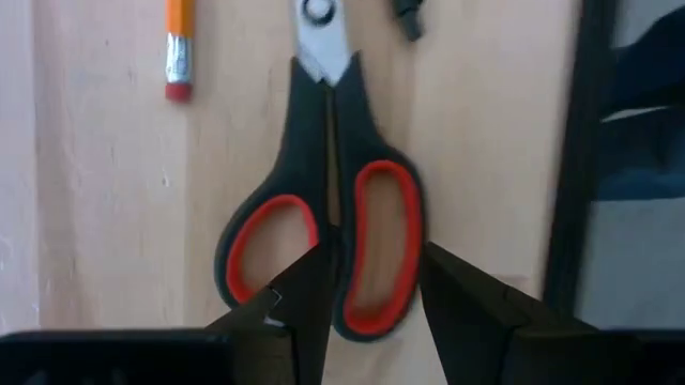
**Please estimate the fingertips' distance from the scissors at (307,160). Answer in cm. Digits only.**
3.9

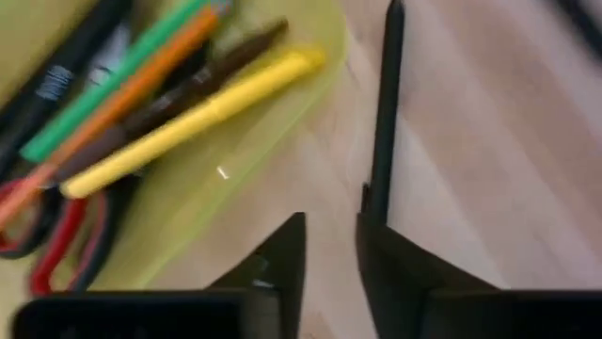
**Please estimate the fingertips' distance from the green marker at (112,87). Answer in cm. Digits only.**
13.1

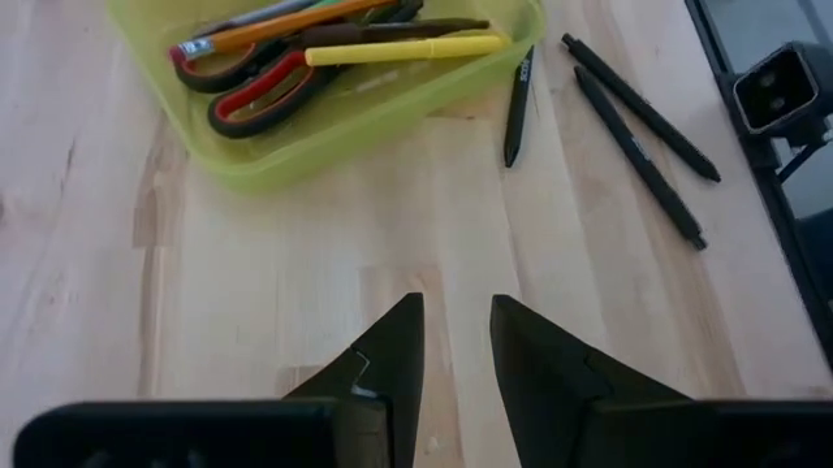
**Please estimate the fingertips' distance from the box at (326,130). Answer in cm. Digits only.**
16.9

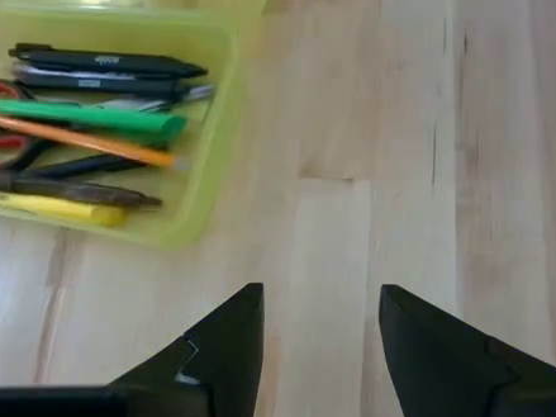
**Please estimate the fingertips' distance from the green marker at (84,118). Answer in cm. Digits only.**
22.9

